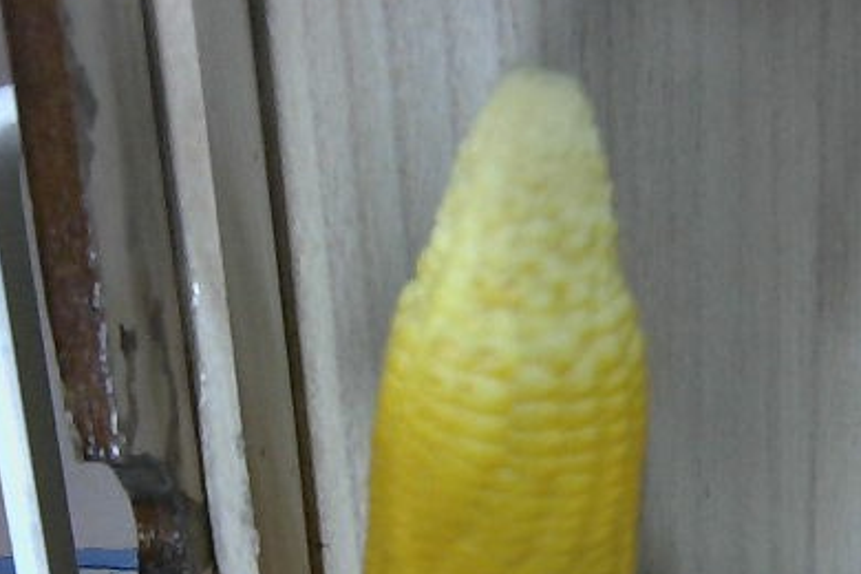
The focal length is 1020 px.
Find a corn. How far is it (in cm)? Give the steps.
Position in the image: (508, 418)
Edges: (371, 470), (638, 488)
Span in the image = √((638 - 371)² + (488 - 470)²) = 268 px
Physical span ≈ 3.8 cm
Distance from the camera = focal length · physical span / span in the image = 1020 · 3.8 / 268 = 14.5 cm
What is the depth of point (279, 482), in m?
0.167
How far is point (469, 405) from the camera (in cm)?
13.4
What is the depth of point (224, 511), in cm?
15.8
